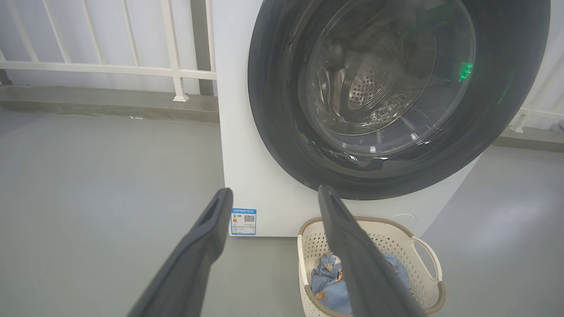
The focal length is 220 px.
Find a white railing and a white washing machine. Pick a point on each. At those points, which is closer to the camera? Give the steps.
White railing: at (175, 71), depth ≈ 107.1 cm
White washing machine: at (372, 87), depth ≈ 42.4 cm
Comparison: 42.4 < 107.1
Closer: white washing machine
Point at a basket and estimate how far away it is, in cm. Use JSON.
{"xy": [394, 240], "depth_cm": 54.2}
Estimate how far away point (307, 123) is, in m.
0.413
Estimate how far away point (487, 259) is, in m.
0.622
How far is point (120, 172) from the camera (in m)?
0.784
